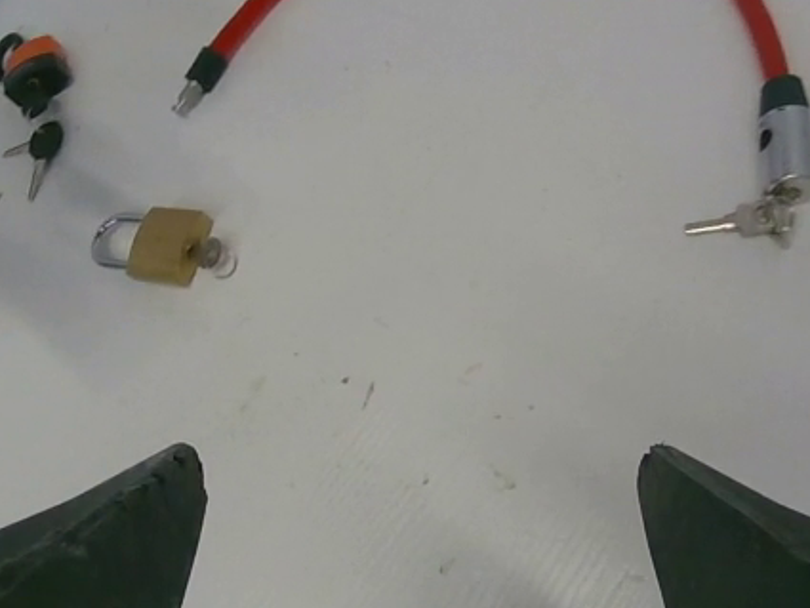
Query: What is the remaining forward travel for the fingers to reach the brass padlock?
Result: ~10.1 inches.
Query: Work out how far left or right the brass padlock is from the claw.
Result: Left by 5.9 inches.
